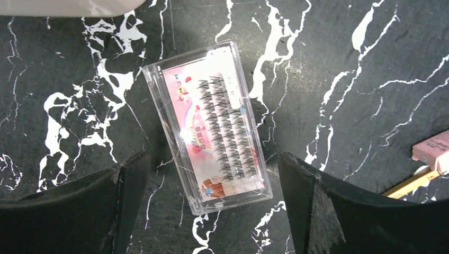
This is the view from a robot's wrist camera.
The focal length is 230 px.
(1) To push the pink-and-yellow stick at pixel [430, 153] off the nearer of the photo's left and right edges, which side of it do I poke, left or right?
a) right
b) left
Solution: b
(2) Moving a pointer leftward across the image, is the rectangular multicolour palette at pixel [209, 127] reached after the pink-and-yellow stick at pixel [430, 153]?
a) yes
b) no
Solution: a
